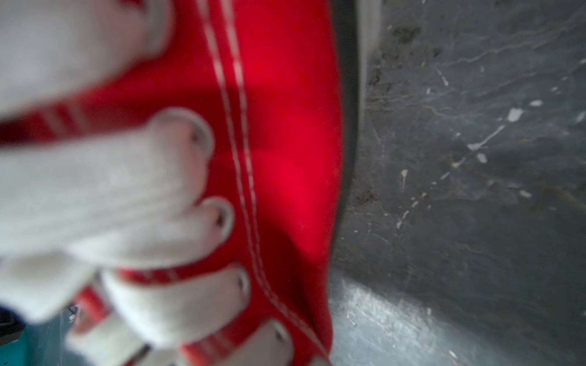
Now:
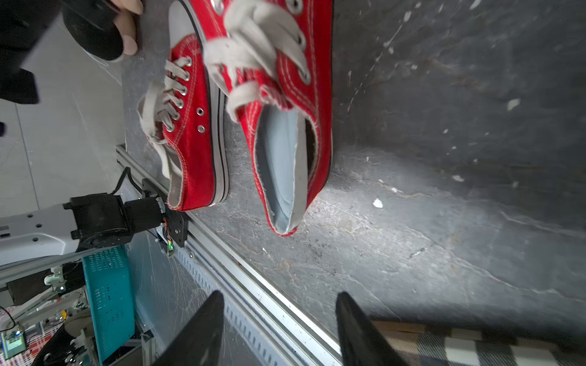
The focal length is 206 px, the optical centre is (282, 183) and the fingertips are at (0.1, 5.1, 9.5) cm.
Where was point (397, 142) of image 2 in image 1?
[488, 302]
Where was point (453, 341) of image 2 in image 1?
out of view
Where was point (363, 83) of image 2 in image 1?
[429, 194]
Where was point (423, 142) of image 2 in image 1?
[535, 317]
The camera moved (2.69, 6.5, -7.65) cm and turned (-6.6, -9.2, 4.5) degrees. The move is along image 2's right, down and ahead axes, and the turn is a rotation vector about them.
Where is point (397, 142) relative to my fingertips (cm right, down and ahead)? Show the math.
Match in image 1: (488, 302)
Lens distortion: small
With the camera's turn undone = (488, 302) rotated by (6.6, 9.2, -4.5) degrees = (561, 273)
Disparity in x = 561 - 397 = 164 px
Pixels from centre = 561 - 282 = 279 px
Depth = (focal length · move right - pixels from centre · move ahead) / disparity = (206 · 2.69 - 279 · (-7.65)) / 164 = (554.14 - (-2134.35)) / 164 = 2688.49 / 164 = 16.4 cm
Right of the camera ≈ 9.3 cm
Down from the camera ≈ -3.0 cm
Offset = (right, down, depth) - fingertips = (9.3, -3.0, 16.4) - (0.1, 5.1, 9.5) = (9.2, -8.1, 6.9) cm
Between the fingers? no
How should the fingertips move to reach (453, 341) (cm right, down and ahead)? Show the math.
Match in image 1: out of view, so can't triangulate
Depth ≈ 14.4 cm
Right of the camera ≈ 12.0 cm
Down from the camera ≈ 10.4 cm
Offset = (right, down, depth) - fingertips = (12.0, 10.4, 14.4) - (0.1, 5.1, 9.5) = (11.9, 5.3, 4.9) cm
Between the fingers? no
